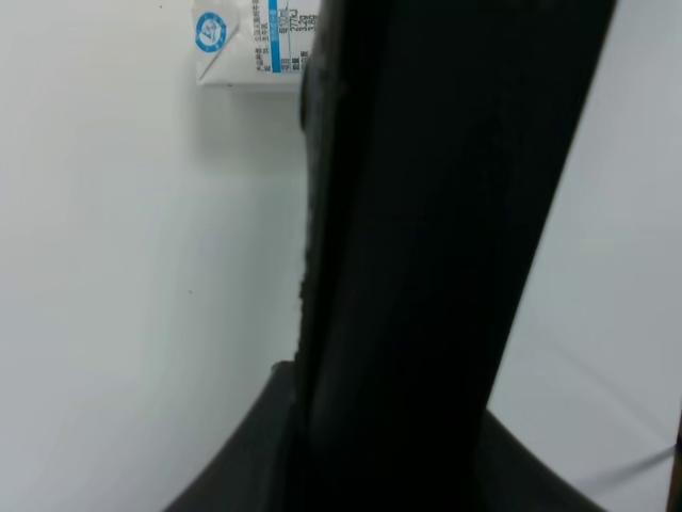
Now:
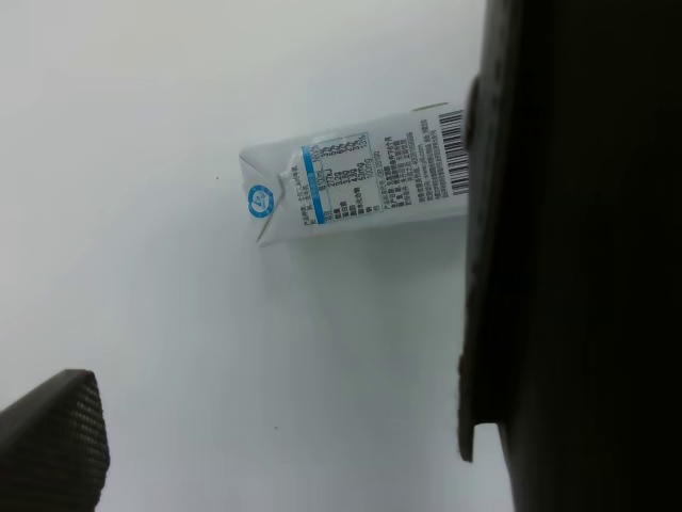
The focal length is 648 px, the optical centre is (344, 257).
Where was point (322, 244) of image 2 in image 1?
[268, 106]
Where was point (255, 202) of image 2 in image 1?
[204, 32]
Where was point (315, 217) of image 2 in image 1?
[271, 63]
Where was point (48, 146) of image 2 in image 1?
out of view
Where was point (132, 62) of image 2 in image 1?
out of view
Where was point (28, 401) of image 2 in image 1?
on the gripper
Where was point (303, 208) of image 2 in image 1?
[258, 50]
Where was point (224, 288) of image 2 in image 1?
[152, 135]
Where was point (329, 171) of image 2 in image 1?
[295, 12]
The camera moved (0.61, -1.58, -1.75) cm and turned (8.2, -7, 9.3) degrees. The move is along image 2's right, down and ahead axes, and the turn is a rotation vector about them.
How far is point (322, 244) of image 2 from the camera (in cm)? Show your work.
Same point in image 1: (268, 106)
Lens distortion: small
With the camera's turn undone = (268, 106) rotated by (-8.2, 7, -9.3) degrees = (333, 209)
Parallax in y = 209 - 244 = -35 px
Pixels from centre = 209 - 257 = -48 px
Depth = (focal length · move down - pixels from centre · move ahead) / parallax = (648 · (-1.58) - (-48) · (-1.75)) / (-35) = (-1023.84 - 84) / (-35) = -1107.84 / (-35) = 31.7 cm
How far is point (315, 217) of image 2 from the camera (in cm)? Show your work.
Same point in image 1: (271, 63)
Lens distortion: small
With the camera's turn undone = (271, 63) rotated by (-8.2, 7, -9.3) degrees = (329, 169)
Parallax in y = 169 - 217 = -48 px
Pixels from centre = 169 - 257 = -88 px
Depth = (focal length · move down - pixels from centre · move ahead) / parallax = (648 · (-1.58) - (-88) · (-1.75)) / (-48) = (-1023.84 - 154) / (-48) = -1177.84 / (-48) = 24.5 cm
